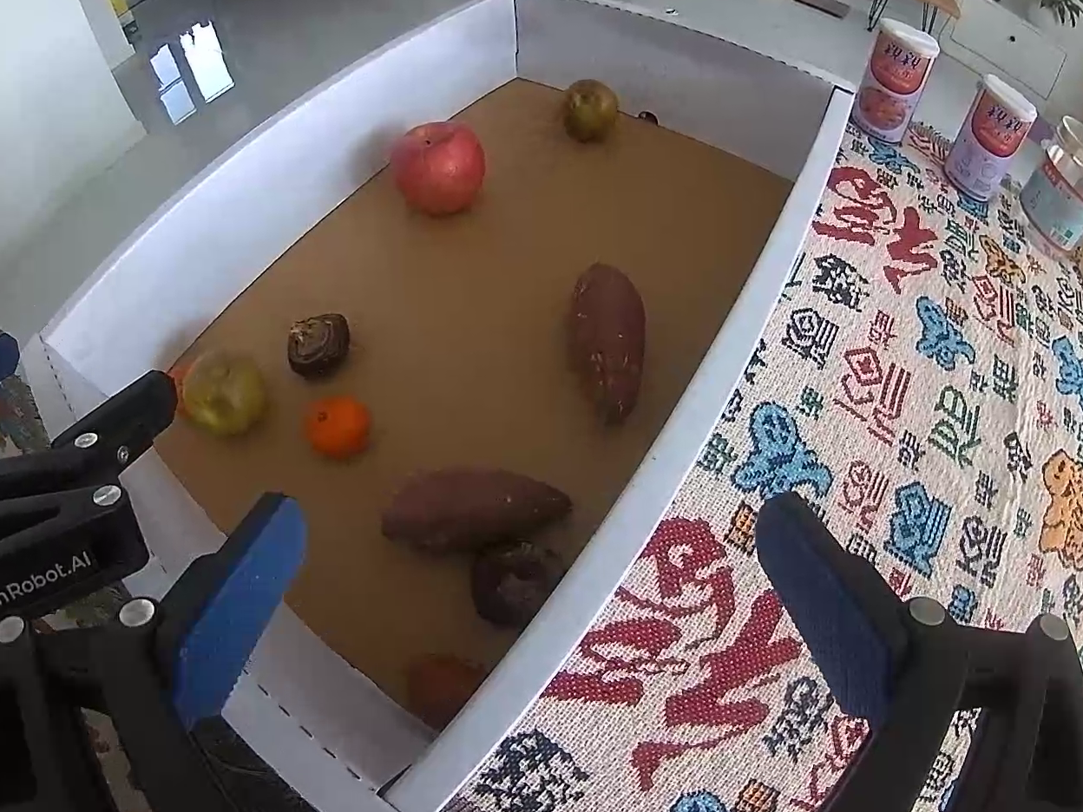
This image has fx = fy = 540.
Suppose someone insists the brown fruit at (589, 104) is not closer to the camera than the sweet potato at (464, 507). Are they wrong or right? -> right
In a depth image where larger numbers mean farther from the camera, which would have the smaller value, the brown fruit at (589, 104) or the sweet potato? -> the sweet potato
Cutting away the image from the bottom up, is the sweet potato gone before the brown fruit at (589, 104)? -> yes
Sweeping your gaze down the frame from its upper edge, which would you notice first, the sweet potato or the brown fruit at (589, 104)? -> the brown fruit
